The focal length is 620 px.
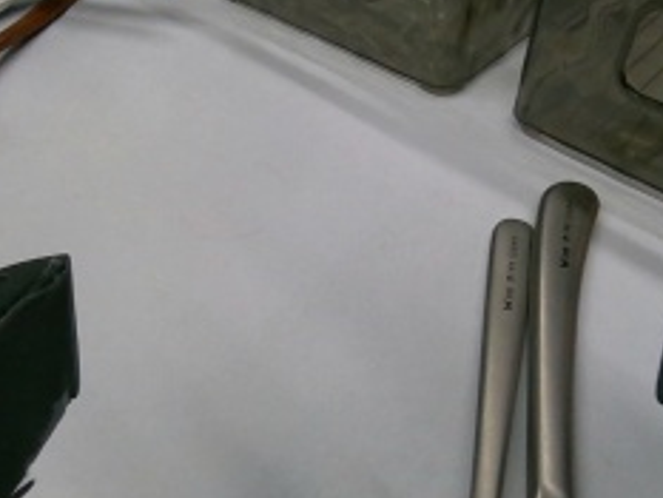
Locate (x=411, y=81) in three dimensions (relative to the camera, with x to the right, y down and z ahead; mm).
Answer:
(33, -70, 257)

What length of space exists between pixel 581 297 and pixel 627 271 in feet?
0.056

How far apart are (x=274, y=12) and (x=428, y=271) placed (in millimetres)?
167

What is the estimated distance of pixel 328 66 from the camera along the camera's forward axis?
0.878ft

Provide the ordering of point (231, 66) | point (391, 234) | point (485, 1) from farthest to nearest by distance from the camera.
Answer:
point (231, 66), point (485, 1), point (391, 234)

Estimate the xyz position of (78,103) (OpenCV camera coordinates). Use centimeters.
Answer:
(-11.1, -6.3, 26.4)

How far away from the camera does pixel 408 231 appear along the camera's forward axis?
203mm

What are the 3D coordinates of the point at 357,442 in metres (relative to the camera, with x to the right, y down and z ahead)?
(0.006, 0.049, 0.158)

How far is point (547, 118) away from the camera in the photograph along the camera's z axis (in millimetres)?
221

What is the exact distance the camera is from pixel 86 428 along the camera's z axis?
165 millimetres

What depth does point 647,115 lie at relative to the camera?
19.4 centimetres

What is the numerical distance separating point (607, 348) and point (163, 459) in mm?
122

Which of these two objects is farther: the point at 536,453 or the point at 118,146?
the point at 118,146

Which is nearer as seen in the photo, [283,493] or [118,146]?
[283,493]

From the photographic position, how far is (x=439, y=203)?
0.691ft

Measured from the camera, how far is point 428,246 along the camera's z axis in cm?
19.9

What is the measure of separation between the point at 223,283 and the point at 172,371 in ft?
0.108

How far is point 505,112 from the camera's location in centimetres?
23.9

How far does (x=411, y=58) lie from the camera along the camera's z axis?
0.811 feet

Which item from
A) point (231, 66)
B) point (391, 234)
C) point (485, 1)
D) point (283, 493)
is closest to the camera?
point (283, 493)

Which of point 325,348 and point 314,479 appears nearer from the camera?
point 314,479

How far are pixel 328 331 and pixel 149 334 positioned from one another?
2.12 inches

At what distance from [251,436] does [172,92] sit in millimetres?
163
